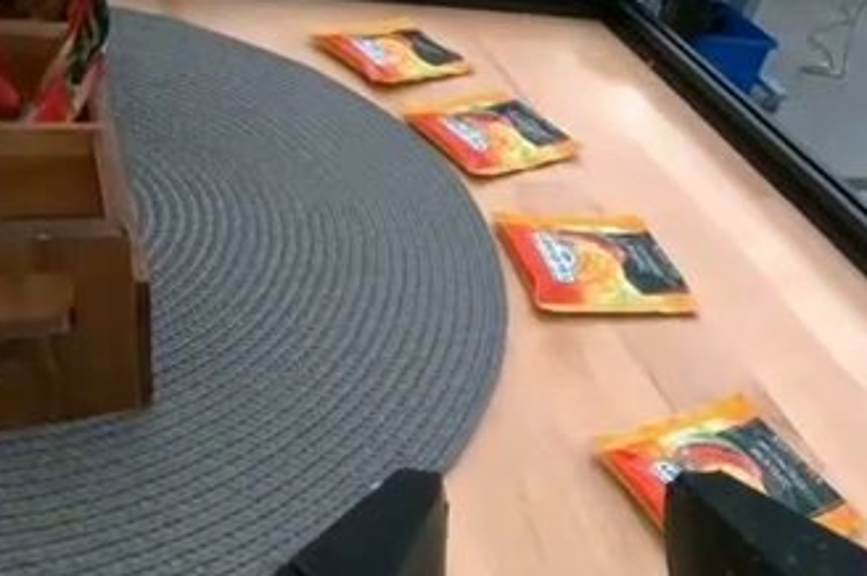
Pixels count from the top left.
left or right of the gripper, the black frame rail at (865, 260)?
Right.

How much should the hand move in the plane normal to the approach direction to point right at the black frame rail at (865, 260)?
18.3 cm right / 5.5 cm down.

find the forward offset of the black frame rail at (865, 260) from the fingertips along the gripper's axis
31.1 cm.

